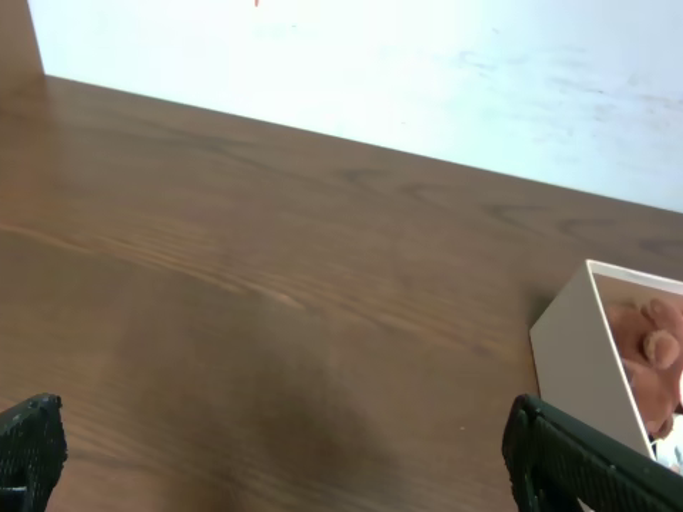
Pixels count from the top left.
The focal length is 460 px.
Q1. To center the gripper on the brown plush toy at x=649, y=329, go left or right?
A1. right

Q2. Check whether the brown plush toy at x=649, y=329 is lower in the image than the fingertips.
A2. no

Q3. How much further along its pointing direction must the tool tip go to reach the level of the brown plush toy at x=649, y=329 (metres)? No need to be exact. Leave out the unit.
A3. 0.22

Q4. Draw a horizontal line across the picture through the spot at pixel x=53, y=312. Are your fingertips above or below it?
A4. below

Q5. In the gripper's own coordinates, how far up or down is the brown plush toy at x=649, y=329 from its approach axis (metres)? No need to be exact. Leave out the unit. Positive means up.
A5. -0.13

